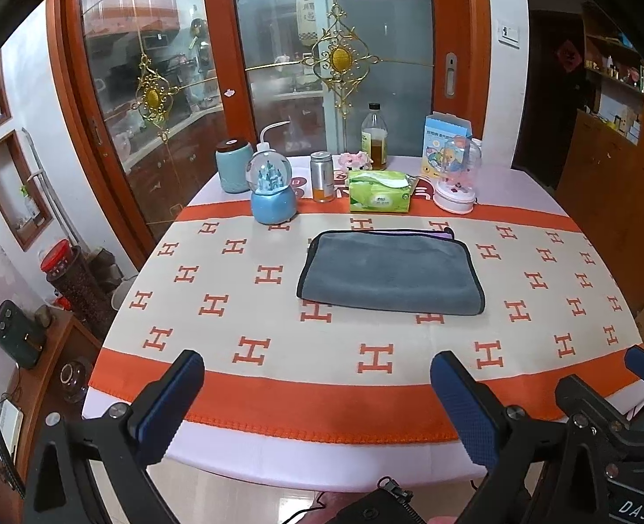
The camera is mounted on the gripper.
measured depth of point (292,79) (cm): 73
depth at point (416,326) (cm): 37
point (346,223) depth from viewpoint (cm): 57
